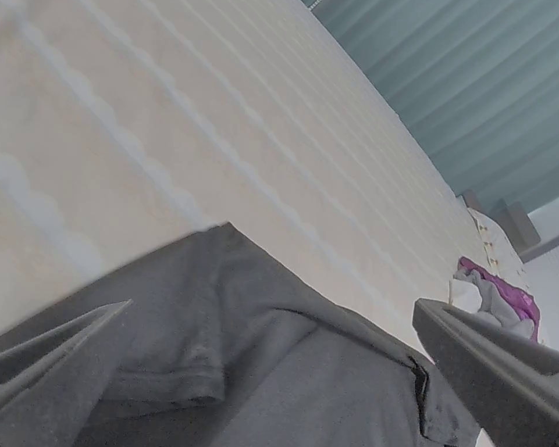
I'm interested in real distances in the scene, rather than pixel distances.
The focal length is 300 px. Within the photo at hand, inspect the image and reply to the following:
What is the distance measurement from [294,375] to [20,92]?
25.5 cm

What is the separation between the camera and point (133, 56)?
217 millimetres

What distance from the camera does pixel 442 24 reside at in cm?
107.2

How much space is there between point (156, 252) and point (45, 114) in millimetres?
108

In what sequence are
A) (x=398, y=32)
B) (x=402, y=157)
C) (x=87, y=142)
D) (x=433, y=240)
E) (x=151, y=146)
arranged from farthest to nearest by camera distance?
(x=398, y=32) > (x=402, y=157) > (x=433, y=240) > (x=151, y=146) > (x=87, y=142)

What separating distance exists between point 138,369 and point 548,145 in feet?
6.477

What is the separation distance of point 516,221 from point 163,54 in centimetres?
195.4

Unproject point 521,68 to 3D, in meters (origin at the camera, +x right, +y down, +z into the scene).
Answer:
(1.186, -0.684, 1.088)

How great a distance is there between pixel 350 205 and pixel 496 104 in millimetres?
1411

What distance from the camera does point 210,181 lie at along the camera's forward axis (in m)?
0.230

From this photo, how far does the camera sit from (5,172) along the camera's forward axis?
0.121 m

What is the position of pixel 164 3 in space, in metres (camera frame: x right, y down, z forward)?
(-0.138, -0.254, 0.282)

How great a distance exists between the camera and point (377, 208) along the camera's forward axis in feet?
1.489

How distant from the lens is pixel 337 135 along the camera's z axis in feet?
1.551

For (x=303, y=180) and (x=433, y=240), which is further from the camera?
(x=433, y=240)

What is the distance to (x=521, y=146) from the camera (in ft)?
4.390

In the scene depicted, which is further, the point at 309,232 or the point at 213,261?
the point at 309,232

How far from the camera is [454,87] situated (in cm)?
124.1

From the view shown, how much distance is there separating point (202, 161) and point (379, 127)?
635 mm

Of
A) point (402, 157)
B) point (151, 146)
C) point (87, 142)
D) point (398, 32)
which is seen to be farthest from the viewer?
point (398, 32)

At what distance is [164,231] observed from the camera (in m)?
0.184

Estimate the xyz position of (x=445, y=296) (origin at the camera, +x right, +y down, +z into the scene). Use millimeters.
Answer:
(299, 141, 515)

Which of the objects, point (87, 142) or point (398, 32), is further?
point (398, 32)
